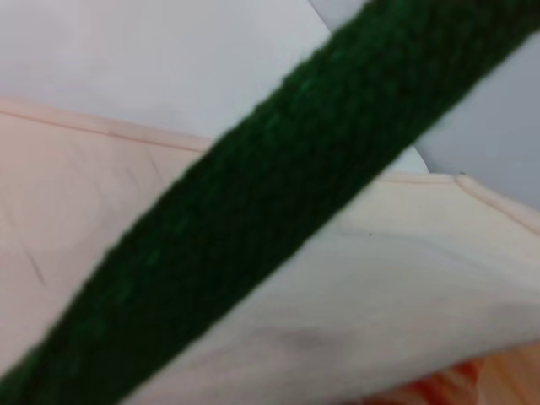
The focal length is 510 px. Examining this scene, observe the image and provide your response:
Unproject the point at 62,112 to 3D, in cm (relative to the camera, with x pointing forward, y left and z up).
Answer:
(32.5, 13.4, 5.8)

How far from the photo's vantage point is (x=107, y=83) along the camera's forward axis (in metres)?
0.370

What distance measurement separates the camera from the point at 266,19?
54.8 centimetres

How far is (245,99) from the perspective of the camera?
0.425 m

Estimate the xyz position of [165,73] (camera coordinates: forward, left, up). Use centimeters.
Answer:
(40.6, 8.7, 10.3)

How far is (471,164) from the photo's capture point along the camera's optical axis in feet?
1.524

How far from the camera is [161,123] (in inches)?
14.20

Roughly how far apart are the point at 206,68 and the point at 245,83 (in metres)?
0.035

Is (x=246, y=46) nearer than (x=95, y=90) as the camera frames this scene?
No

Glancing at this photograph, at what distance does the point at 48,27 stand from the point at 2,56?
0.056m

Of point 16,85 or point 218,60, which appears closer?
point 16,85

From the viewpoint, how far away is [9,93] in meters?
0.326

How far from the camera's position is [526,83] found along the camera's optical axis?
1.380 ft

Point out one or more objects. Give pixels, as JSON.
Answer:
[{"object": "bread", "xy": [439, 390]}]

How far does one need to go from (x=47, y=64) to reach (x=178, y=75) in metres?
0.096

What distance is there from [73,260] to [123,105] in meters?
0.142

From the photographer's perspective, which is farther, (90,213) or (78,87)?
(78,87)

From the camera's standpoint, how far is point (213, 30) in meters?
0.486
